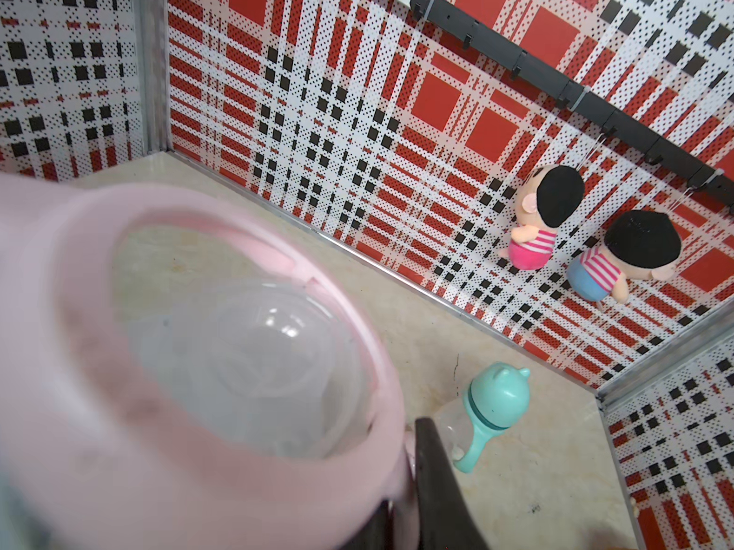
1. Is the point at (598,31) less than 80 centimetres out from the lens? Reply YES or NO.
YES
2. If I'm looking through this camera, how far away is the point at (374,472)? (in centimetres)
7.4 centimetres
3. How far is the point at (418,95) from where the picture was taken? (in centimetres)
55.1 centimetres
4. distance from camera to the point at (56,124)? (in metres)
0.586 metres
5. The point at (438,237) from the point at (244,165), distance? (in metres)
0.477 metres
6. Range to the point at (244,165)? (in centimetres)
75.8 centimetres
